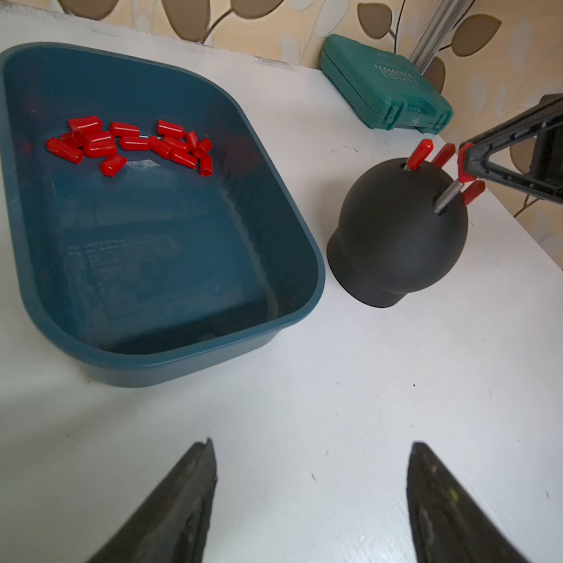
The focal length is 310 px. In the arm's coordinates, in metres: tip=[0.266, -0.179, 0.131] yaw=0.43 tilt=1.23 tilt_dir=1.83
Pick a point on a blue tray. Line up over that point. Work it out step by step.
Blue tray: at (170, 264)
Spot straight below the gripper: (222, 511)
Gap right in the picture ≈ -0.070 m
Gap up in the picture ≈ 0.145 m
Picture right, in the arm's axes = (cos(yaw), sin(yaw)) = (cos(0.43), sin(0.43)) = (0.909, 0.417)
Picture up, in the arm's axes = (-sin(yaw), cos(yaw)) = (-0.417, 0.909)
Move = gap right × picture right + gap up × picture up = -0.070 × (0.909, 0.417) + 0.145 × (-0.417, 0.909) = (-0.124, 0.103) m
Goal = tip + move = (0.266, -0.179) + (-0.124, 0.103) = (0.142, -0.076) m
Length of the move = √((-0.124)² + 0.103²) = 0.161 m
Already lined up (within 0.02 m)? 0.161 ≥ 0.02, so no
